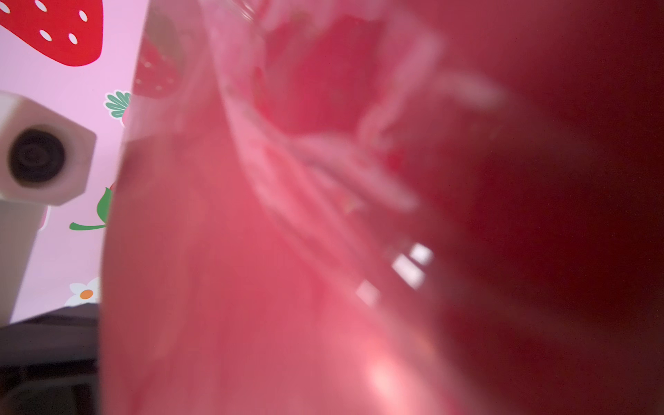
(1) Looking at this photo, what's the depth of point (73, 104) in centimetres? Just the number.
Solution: 41.9
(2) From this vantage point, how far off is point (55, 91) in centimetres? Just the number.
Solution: 40.2
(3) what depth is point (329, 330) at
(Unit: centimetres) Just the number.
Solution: 11.4
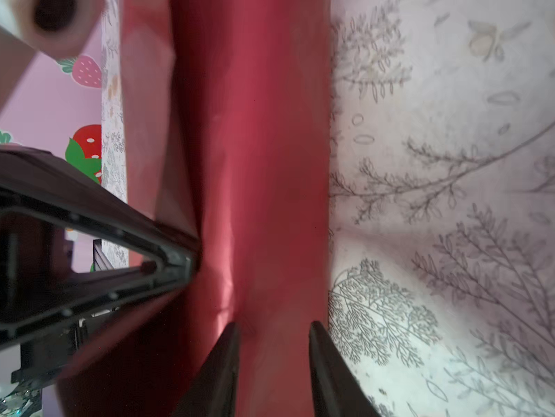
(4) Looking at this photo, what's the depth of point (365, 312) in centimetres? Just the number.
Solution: 13.4
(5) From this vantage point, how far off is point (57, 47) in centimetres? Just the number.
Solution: 9.0
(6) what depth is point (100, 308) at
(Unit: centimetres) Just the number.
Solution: 9.5
